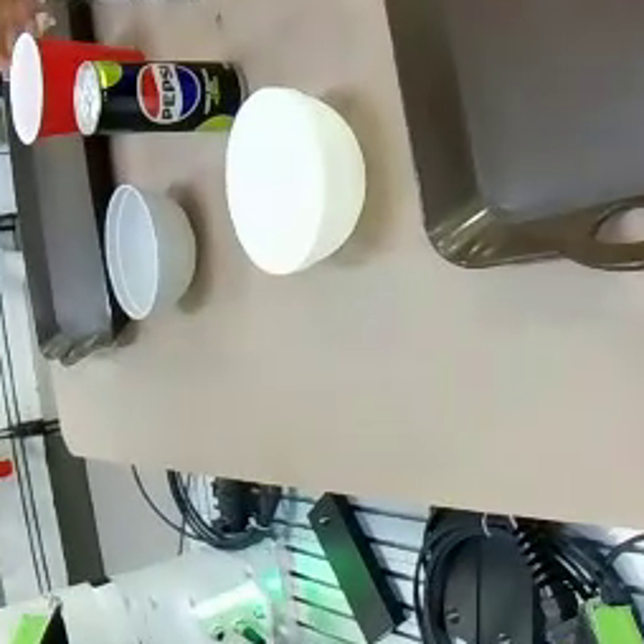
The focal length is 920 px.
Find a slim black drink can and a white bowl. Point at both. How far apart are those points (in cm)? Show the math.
Slim black drink can: pixel (125, 97), depth ≈ 59.7 cm
White bowl: pixel (292, 178), depth ≈ 54.8 cm
Offset across the image ≈ 13.4 cm
Depth offset = 59.7 - 54.8 = 4.9 cm
Total distance = √(offset across the image² + depth offset²) = √(13.4² + 4.9²) = 14.3 cm
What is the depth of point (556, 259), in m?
0.43
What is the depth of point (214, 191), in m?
0.71
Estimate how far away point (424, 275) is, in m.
0.51
